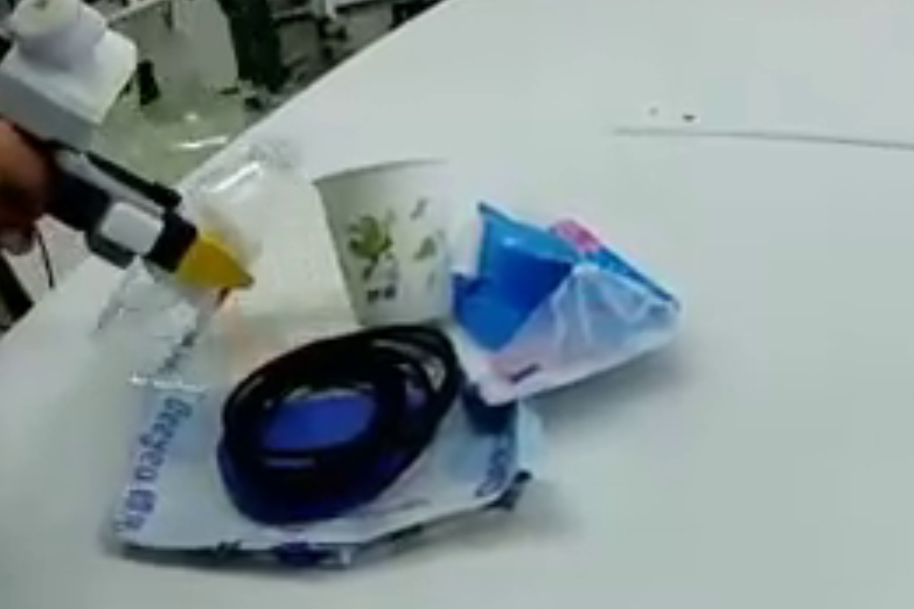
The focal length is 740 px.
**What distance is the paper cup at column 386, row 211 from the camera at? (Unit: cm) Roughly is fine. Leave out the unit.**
34

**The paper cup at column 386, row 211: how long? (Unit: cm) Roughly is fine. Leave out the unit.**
8

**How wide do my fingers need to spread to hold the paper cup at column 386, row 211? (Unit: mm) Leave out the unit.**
55

